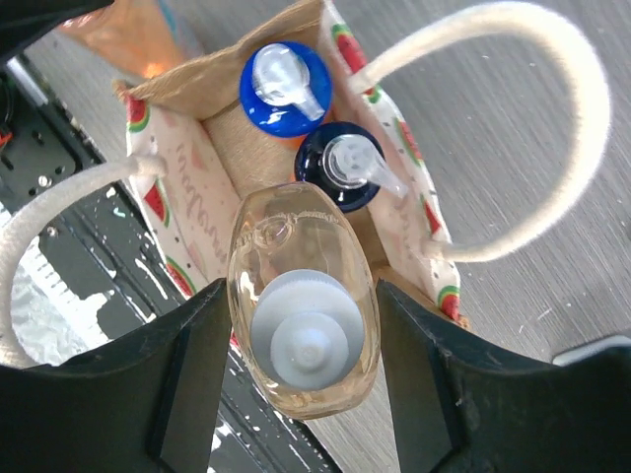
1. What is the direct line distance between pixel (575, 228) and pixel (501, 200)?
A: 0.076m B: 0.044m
A
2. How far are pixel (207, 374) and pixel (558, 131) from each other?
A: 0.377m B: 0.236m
A
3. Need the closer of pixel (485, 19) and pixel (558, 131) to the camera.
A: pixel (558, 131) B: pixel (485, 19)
B
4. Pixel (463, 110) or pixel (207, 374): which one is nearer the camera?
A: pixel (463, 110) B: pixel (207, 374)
B
